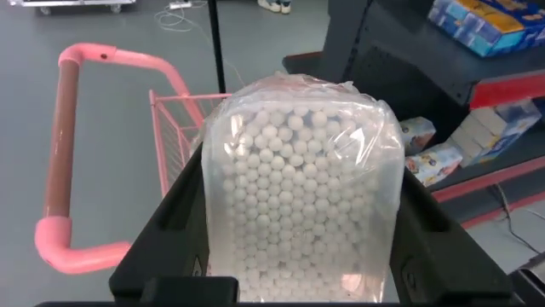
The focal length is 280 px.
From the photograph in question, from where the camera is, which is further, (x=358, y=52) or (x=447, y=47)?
(x=358, y=52)

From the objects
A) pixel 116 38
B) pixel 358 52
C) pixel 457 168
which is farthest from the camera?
pixel 116 38

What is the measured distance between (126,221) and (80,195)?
249 millimetres

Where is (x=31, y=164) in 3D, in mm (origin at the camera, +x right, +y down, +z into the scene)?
(-1118, 25, 1308)

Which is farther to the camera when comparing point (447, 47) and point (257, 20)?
point (257, 20)

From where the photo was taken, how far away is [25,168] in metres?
1.29

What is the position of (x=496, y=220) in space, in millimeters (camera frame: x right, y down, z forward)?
(1083, 296, 1345)

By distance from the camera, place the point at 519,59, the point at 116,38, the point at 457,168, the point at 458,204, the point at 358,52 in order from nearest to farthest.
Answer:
the point at 519,59 → the point at 358,52 → the point at 457,168 → the point at 458,204 → the point at 116,38

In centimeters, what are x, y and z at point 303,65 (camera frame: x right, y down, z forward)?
(12.4, -36.2, 108.9)

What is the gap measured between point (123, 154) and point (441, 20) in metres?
1.38

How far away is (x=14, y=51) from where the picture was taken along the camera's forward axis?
170.6 centimetres

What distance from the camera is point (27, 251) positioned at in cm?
109.8

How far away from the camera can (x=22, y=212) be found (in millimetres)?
1179

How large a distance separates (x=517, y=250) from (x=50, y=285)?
6.395ft

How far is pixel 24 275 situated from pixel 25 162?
0.54 m

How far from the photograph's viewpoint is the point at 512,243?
4.225 feet

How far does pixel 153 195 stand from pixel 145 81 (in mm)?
769

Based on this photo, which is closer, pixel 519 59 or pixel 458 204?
pixel 519 59

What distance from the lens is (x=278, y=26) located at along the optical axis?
2.17 metres

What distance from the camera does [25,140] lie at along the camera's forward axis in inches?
54.10

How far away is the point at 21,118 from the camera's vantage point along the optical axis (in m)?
1.45

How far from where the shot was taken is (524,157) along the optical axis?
3.184ft

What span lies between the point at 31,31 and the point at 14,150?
0.98 m
